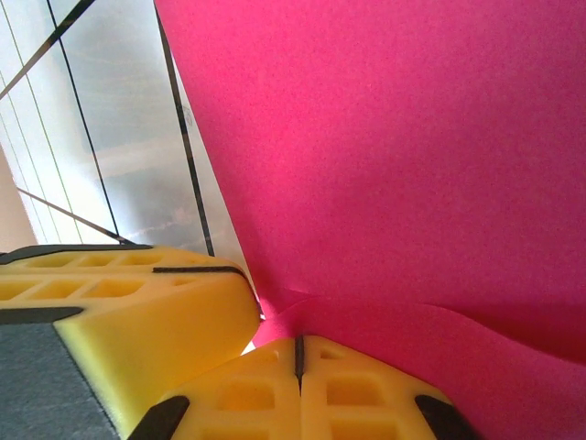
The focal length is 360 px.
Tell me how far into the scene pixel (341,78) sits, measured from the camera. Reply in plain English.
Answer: The depth is 6cm.
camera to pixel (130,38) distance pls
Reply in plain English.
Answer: I'd estimate 11cm.
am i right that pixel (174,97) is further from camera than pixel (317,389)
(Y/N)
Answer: Y
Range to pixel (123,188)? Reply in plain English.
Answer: It's about 16cm away.
